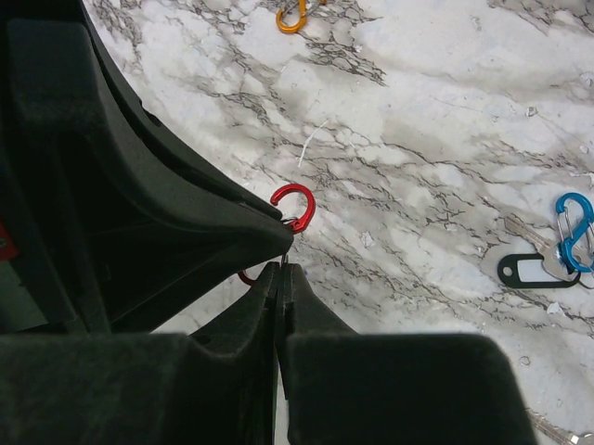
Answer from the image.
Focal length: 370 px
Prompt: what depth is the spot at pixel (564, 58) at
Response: Approximately 25.5 centimetres

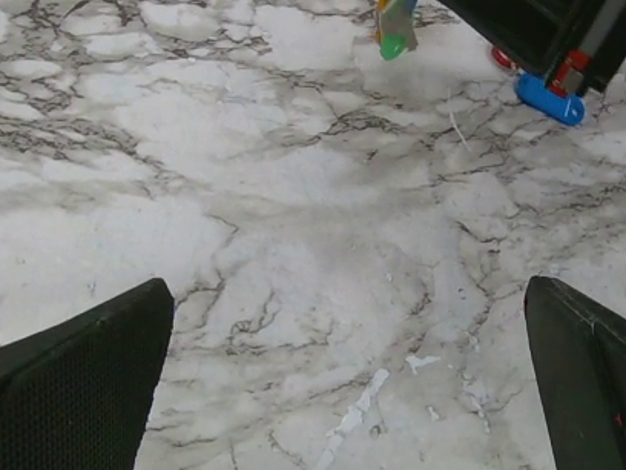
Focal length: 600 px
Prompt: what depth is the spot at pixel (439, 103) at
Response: Approximately 34.2 centimetres

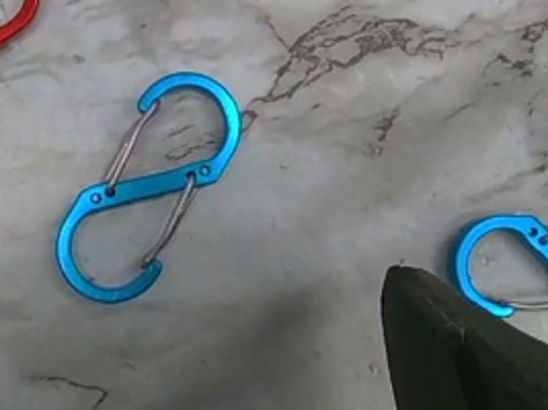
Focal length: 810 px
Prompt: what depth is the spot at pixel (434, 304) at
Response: Approximately 12.4 centimetres

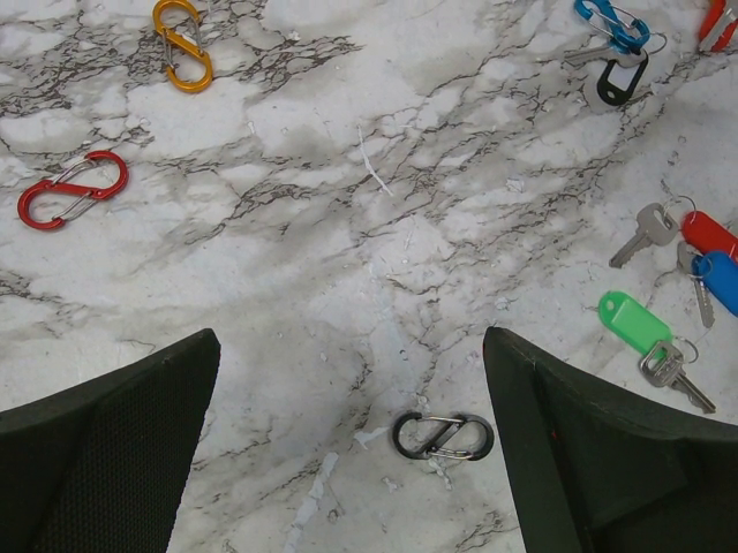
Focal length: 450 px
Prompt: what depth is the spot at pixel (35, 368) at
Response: Approximately 20.0 centimetres

